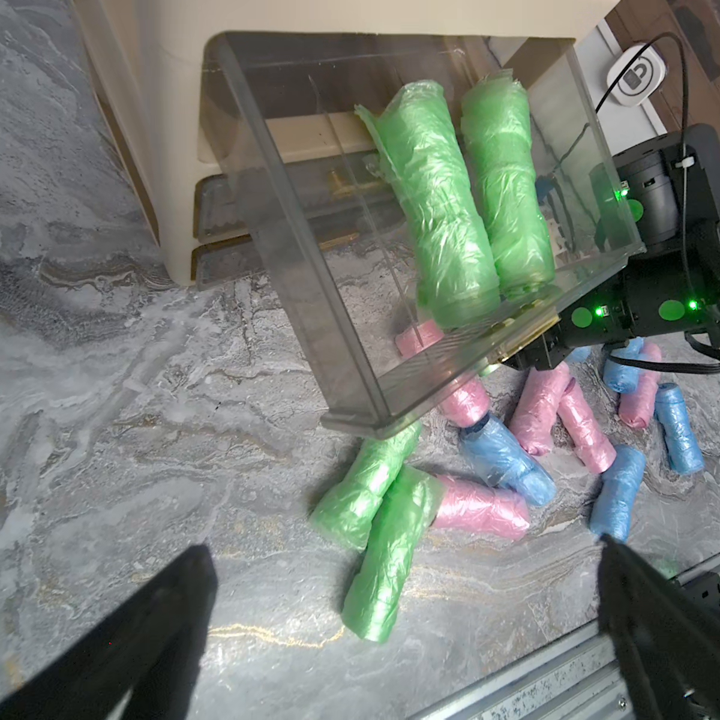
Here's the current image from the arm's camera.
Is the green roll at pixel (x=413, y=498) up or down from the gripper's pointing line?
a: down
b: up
a
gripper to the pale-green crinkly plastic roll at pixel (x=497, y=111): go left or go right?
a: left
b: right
b
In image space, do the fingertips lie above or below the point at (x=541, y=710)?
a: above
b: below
a
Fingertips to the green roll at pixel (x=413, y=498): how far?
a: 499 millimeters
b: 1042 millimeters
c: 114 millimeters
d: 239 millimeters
d
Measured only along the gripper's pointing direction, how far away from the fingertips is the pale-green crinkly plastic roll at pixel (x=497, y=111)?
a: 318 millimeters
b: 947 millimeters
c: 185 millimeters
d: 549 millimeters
c
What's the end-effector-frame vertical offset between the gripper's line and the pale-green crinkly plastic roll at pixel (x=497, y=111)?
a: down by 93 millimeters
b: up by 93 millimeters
b
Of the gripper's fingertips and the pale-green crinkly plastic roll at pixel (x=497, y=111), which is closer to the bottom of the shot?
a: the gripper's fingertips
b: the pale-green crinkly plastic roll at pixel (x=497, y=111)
a
